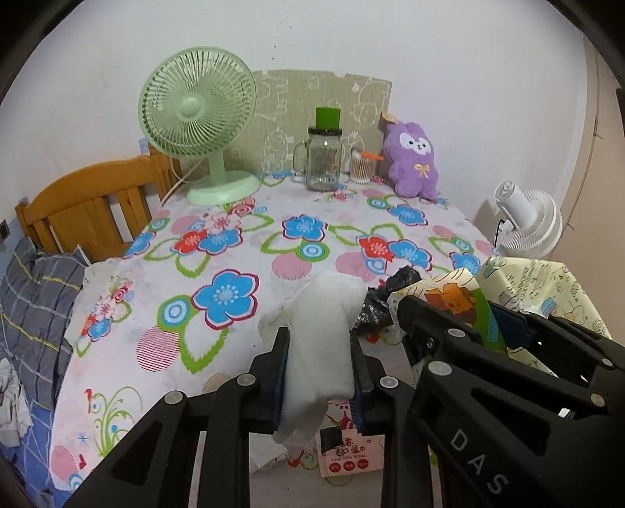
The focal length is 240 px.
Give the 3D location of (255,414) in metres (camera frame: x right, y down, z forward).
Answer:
(-0.019, 0.044, 0.064)

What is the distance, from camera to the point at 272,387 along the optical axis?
0.235 ft

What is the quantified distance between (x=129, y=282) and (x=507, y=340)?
1.367 feet

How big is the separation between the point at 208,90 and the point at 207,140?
0.305 feet

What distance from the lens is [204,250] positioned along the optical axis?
338 mm

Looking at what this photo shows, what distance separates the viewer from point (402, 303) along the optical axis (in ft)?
0.392

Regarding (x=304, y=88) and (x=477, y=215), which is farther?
(x=477, y=215)

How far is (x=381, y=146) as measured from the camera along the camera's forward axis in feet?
1.896

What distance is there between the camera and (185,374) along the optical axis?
19.5cm

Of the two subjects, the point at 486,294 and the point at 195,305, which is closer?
the point at 486,294

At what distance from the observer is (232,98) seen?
297 mm

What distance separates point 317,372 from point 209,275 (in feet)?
0.872

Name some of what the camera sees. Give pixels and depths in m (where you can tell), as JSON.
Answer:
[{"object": "tissue pack", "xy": [456, 305], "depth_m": 0.111}, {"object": "green fan", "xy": [199, 129], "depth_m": 0.313}, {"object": "folded white cloth", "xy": [321, 335], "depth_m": 0.089}, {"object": "glass jar", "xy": [322, 161]}, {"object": "flowered tablecloth", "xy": [234, 241], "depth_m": 0.357}, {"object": "white fan", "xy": [527, 222]}]

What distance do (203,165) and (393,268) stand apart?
0.546 meters

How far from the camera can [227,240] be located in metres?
0.360

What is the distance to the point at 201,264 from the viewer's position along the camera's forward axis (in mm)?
314

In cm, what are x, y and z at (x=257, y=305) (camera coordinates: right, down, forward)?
(-6.5, 3.7, 26.6)

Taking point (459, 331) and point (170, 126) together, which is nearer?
point (459, 331)
